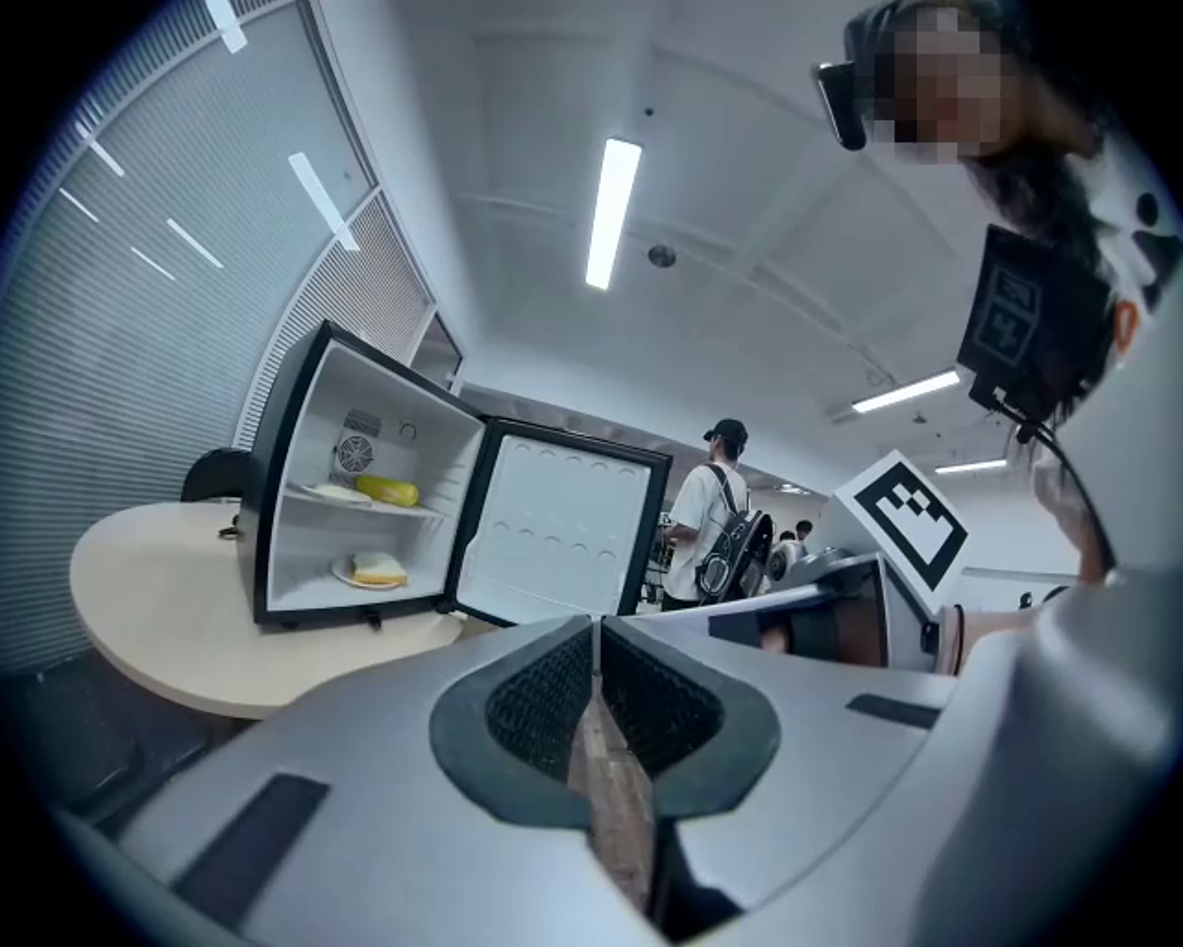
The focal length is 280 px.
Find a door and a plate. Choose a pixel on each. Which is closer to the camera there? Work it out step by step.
Door: at (553, 535), depth ≈ 57.5 cm
Plate: at (341, 494), depth ≈ 38.2 cm
Depths: 38.2 < 57.5
Closer to the camera: plate
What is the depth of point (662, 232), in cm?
218.6
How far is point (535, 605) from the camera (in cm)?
53.3
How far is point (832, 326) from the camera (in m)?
2.480
